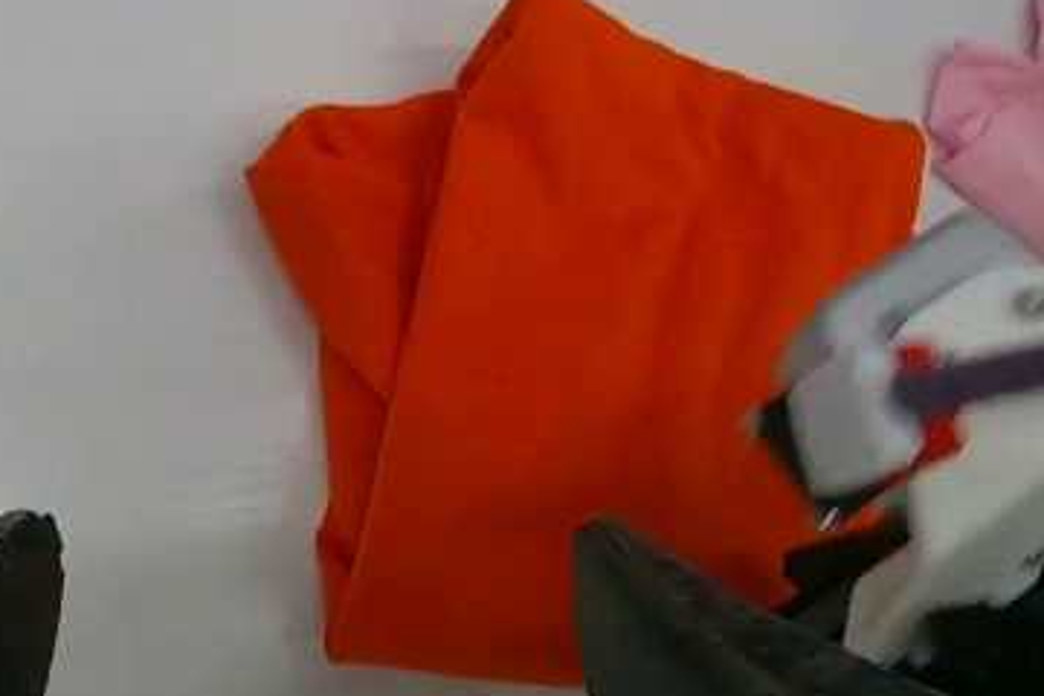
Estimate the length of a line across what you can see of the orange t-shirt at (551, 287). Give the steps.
Actual span ≈ 21.5 cm
Opposite edges: (426, 671), (635, 34)
Span in the image = √((635 - 426)² + (671 - 34)²) = 670 px
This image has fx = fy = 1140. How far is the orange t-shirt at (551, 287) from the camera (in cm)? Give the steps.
Distance from the camera = focal length × actual span / span in the image = 1140 × 21.5 / 670 = 36.6 cm
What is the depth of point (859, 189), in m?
0.388
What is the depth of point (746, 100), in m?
0.388
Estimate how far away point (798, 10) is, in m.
0.441
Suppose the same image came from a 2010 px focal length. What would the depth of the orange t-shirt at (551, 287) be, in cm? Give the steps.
Distance from the camera = focal length × actual span / span in the image = 2010 × 21.5 / 670 = 64.5 cm
